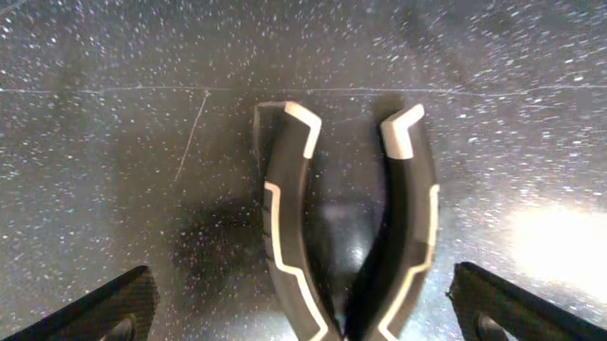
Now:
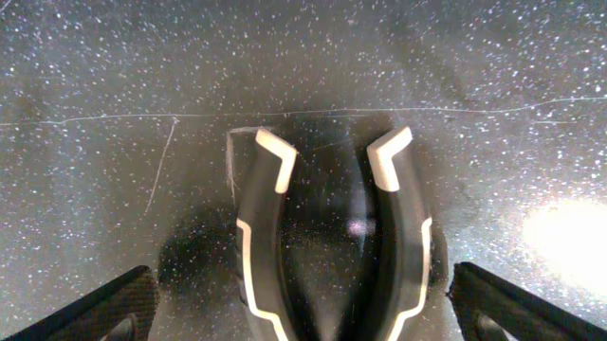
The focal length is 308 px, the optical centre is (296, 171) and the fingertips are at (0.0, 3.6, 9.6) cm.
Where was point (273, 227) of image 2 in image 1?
[299, 190]
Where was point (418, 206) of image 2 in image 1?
[427, 173]
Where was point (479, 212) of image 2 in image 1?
[476, 185]
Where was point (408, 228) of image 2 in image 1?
[418, 191]
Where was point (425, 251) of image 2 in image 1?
[432, 211]
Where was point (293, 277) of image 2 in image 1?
[310, 242]
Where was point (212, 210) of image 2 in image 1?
[238, 178]
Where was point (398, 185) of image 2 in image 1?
[412, 152]
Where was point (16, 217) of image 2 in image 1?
[51, 181]
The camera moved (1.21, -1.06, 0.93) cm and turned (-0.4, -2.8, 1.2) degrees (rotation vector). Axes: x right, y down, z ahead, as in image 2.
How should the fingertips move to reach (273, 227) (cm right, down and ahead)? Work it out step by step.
In image 1: (299, 190)
Lens distortion: small
Corrected for the turn = (299, 190) rotated by (0.4, 2.8, -1.2) degrees = (314, 188)
Disparity in x = 314 - 273 = 41 px
Pixels from centre = 314 - 296 = 18 px
Depth = (focal length * move right - pixels from centre * move ahead) / disparity = (308 * 1.21 - 18 * 0.93) / 41 = (372.68 - 16.74) / 41 = 355.94 / 41 = 8.7 cm
Right of the camera = (x - centre x) * depth / focal length = (273 - 296) * 8.7 / 308 = -0.6 cm
Down from the camera = (y - centre y) * depth / focal length = (227 - 171) * 8.7 / 308 = 1.6 cm
Offset = (right, down, depth) - fingertips = (-0.6, 1.6, 8.7) - (0.0, 3.6, 9.6) = (-0.6, -2.0, -0.9) cm
If I closed now, would that point be between the fingertips? no
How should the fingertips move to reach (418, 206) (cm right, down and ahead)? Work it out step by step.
In image 1: (427, 173)
Lens distortion: small
Corrected for the turn = (427, 173) rotated by (0.4, 2.8, -1.2) degrees = (445, 168)
Disparity in y = 168 - 206 = -38 px
Pixels from centre = 168 - 171 = -3 px
Depth = (focal length * move down - pixels from centre * move ahead) / disparity = (308 * (-1.06) - (-3) * 0.93) / (-38) = (-326.48 - (-2.79)) / (-38) = -323.69 / (-38) = 8.5 cm
Right of the camera = (x - centre x) * depth / focal length = (418 - 296) * 8.5 / 308 = 3.4 cm
Down from the camera = (y - centre y) * depth / focal length = (206 - 171) * 8.5 / 308 = 1.0 cm
Offset = (right, down, depth) - fingertips = (3.4, 1.0, 8.5) - (0.0, 3.6, 9.6) = (3.4, -2.6, -1.1) cm
If I closed now, would that point be between the fingertips? no
